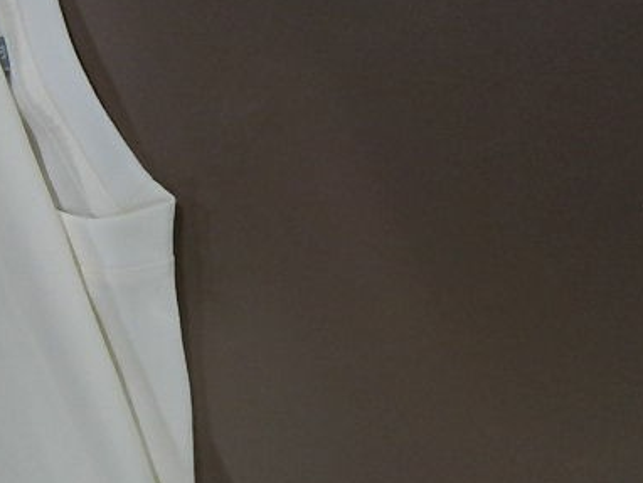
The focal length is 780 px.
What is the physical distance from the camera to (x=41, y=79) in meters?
0.308

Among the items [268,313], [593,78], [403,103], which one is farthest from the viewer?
[268,313]

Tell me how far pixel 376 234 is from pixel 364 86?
0.052 m

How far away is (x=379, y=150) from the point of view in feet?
0.890

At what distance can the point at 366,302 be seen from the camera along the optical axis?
0.280m

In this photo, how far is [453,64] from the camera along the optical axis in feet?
0.851

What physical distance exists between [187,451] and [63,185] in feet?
0.377

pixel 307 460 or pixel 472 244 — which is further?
pixel 307 460

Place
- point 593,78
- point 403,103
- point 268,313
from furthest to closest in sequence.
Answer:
point 268,313, point 403,103, point 593,78

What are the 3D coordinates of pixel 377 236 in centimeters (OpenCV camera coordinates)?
(2.0, -0.2, 27.5)

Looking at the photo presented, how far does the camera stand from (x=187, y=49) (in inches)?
11.38

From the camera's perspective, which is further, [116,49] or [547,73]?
[116,49]

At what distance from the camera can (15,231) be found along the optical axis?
1.045ft

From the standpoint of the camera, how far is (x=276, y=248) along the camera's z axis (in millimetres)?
288

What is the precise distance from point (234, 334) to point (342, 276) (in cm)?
4.9

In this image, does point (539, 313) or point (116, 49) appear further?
point (116, 49)

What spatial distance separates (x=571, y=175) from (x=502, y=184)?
23 mm

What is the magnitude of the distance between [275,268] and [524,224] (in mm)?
92

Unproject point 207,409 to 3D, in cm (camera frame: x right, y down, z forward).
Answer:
(-4.4, 6.5, 30.6)

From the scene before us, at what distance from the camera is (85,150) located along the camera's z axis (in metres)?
0.306

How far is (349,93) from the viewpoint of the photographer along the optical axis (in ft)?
0.892

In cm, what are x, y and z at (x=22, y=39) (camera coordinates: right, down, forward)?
(-11.7, -8.0, 30.8)
